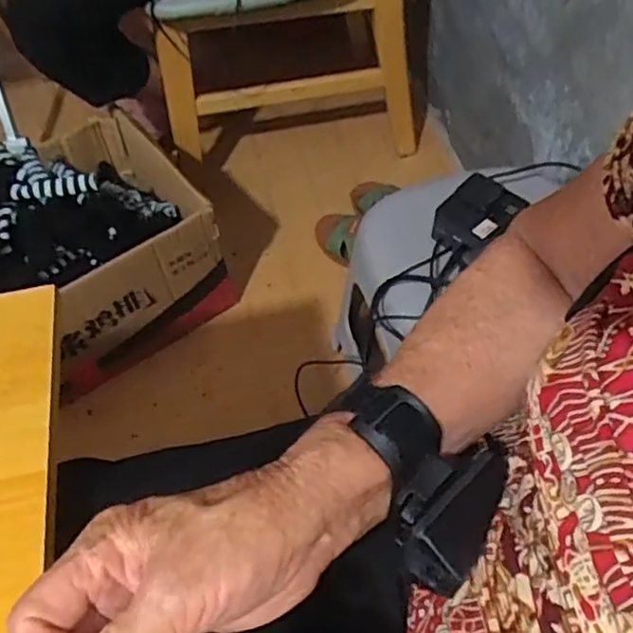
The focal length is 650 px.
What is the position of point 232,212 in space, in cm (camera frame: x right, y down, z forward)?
(-15.6, -19.2, 120.2)

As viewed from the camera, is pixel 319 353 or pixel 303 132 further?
pixel 303 132

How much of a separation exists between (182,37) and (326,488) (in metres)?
0.868

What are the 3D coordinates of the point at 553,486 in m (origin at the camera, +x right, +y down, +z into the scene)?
(0.102, 0.073, 0.279)

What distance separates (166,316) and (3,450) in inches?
24.11

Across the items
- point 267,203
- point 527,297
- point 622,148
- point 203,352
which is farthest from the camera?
point 267,203

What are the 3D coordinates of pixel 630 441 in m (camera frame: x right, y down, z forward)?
(0.117, 0.047, 0.242)

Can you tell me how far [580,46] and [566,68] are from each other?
0.039 metres

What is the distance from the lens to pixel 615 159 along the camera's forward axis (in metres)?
0.286

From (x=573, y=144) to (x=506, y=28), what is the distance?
0.743ft

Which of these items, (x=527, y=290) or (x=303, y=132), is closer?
(x=527, y=290)

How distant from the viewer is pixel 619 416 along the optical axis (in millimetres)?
244

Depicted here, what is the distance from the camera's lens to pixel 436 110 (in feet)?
4.147

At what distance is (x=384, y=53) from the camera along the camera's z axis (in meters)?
1.162

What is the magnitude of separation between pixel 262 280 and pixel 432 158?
1.468 ft

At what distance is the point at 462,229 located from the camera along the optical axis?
2.226 ft

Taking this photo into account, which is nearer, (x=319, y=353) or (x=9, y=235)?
(x=9, y=235)

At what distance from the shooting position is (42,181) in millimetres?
876

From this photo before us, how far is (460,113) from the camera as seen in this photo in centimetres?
118.4

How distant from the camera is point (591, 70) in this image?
2.467 feet

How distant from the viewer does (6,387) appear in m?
0.395

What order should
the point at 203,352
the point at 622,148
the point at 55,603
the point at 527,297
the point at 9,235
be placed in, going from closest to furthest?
the point at 55,603 → the point at 622,148 → the point at 527,297 → the point at 9,235 → the point at 203,352

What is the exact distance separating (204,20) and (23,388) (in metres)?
0.720
